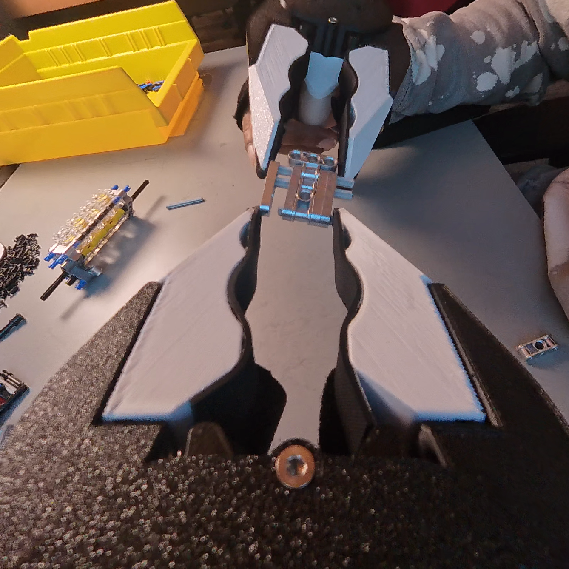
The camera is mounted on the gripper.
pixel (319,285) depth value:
27 cm
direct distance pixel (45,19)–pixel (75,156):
33 cm
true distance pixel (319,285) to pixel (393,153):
17 cm
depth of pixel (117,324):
9 cm
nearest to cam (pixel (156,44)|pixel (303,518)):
pixel (303,518)
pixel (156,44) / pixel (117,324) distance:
58 cm
